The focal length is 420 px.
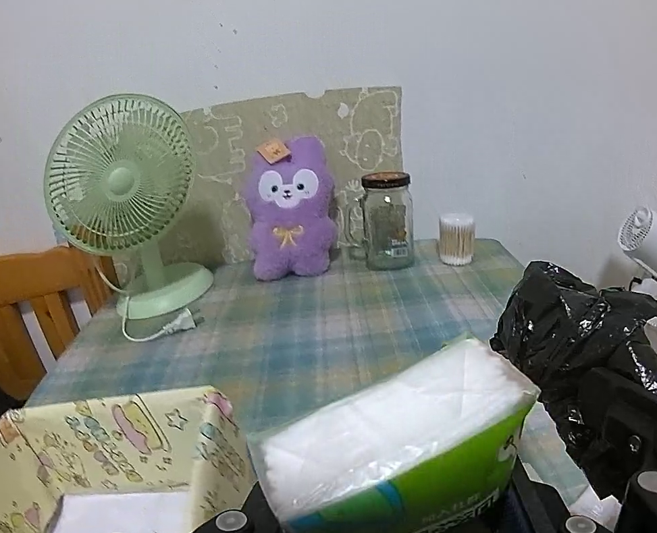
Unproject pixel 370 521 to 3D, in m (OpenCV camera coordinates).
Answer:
(0.006, 0.044, 0.062)

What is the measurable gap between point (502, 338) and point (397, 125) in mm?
585

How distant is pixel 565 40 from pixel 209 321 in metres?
0.763

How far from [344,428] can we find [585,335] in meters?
0.094

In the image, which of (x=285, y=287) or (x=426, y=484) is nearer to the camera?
(x=426, y=484)

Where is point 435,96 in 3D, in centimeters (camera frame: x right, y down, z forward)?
(16.8, -29.5, 64.9)

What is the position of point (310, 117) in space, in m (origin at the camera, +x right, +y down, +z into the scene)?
(-0.037, -0.249, 0.665)

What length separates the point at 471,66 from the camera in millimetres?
628

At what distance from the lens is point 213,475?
0.190 meters

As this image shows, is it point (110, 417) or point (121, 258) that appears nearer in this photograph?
point (110, 417)

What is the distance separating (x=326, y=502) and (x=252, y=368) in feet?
1.277

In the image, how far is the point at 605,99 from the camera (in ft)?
2.068

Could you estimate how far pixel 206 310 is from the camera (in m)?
0.580

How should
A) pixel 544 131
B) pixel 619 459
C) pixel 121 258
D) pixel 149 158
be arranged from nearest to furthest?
pixel 619 459 < pixel 149 158 < pixel 544 131 < pixel 121 258

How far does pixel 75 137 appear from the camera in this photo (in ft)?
1.468

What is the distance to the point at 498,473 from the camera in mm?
69

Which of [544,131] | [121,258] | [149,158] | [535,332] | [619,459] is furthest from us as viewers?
[121,258]

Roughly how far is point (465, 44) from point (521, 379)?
70.2 centimetres

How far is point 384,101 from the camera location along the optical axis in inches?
25.79

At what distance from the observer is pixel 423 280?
22.97 inches

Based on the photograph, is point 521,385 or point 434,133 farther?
point 434,133

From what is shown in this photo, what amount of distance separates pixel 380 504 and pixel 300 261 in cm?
57.8

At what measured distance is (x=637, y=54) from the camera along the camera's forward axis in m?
0.587
